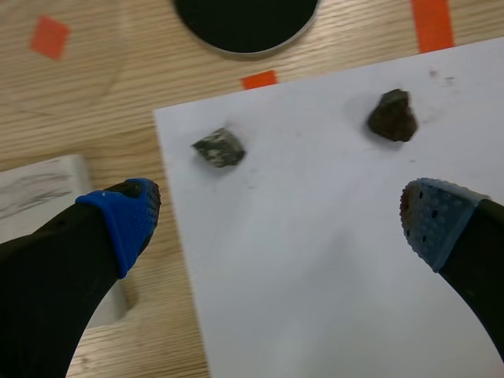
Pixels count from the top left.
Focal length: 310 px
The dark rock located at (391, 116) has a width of 25 mm.
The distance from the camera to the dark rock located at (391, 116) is 161 mm.
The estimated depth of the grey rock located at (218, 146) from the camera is 159 mm.
